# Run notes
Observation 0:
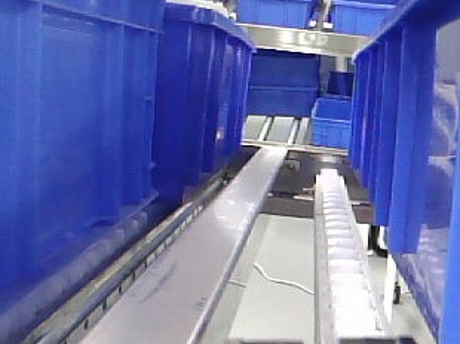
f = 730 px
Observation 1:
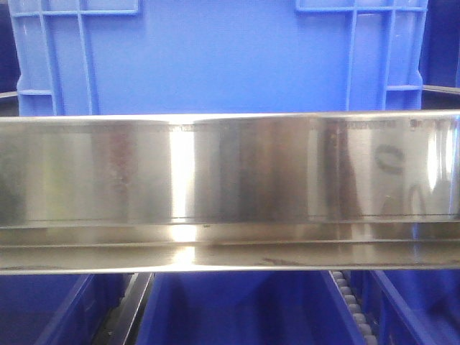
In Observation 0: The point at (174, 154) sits 64.9 centimeters from the camera.
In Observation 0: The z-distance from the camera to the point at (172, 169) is 65.1 centimeters.
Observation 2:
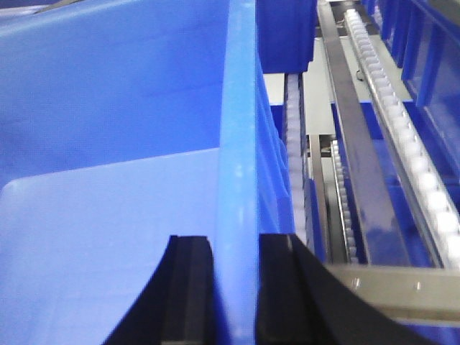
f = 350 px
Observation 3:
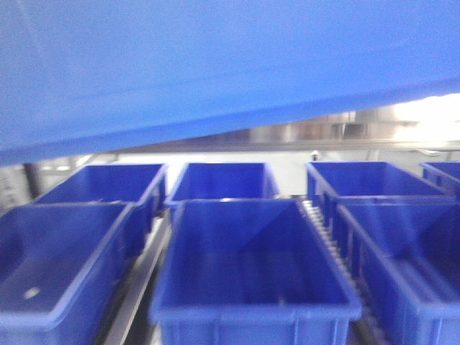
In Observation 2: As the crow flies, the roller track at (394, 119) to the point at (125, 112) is 42.4 centimeters.
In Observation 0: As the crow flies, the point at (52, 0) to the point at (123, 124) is 14.2 centimeters.
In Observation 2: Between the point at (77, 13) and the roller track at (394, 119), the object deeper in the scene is the roller track at (394, 119).
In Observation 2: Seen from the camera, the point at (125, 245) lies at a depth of 30.9 centimeters.
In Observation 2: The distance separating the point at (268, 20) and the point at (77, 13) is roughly 36.5 centimeters.
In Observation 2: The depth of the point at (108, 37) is 26.4 centimeters.
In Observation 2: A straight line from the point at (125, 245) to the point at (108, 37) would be 17.0 centimeters long.
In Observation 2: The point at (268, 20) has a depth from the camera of 56.0 centimeters.
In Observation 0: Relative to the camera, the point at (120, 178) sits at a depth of 49.6 centimeters.
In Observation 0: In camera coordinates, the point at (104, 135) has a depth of 45.4 centimeters.
